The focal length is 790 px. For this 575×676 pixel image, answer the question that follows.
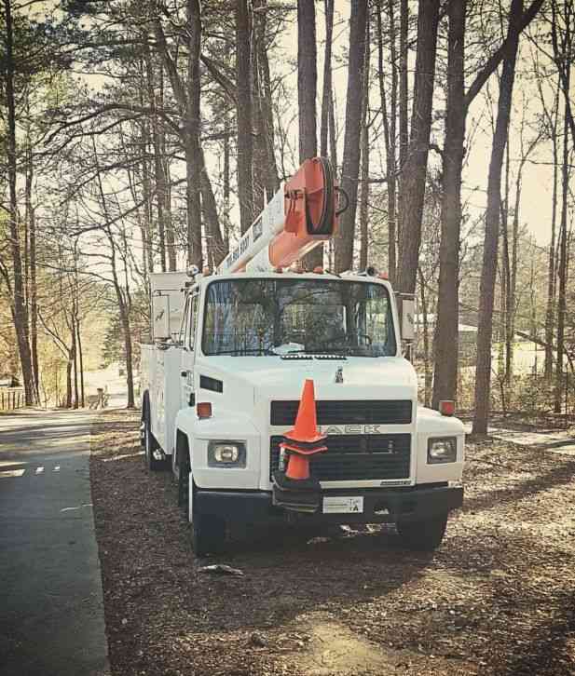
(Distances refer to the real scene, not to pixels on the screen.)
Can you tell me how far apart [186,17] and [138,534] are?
16.3m

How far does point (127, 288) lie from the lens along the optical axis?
33.9 m

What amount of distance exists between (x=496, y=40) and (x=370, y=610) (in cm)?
1477

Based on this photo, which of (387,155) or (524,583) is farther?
(387,155)

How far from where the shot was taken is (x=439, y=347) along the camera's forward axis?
584 inches

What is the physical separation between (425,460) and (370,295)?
1922 millimetres

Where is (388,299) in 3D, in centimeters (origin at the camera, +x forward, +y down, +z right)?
(791, -39, 101)

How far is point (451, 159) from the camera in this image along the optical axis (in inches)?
573

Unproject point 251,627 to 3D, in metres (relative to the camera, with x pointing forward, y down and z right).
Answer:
(5.12, 1.87, -0.24)

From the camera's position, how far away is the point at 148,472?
11805 mm

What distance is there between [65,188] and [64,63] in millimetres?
2866

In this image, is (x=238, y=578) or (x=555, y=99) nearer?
(x=238, y=578)

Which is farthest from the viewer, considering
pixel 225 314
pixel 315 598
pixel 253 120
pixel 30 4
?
pixel 253 120

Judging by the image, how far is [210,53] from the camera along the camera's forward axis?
2286 centimetres

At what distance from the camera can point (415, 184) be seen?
14.0 m

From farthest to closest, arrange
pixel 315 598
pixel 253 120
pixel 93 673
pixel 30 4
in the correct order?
pixel 253 120 → pixel 30 4 → pixel 315 598 → pixel 93 673

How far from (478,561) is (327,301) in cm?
277

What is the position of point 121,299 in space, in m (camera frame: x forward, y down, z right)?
(33.69, -1.65, -7.06)

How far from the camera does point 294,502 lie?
6160mm

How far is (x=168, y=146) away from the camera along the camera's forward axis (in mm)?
21219

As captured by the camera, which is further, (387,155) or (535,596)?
(387,155)

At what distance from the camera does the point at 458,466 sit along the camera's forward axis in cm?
684

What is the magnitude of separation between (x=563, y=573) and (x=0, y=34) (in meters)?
23.6
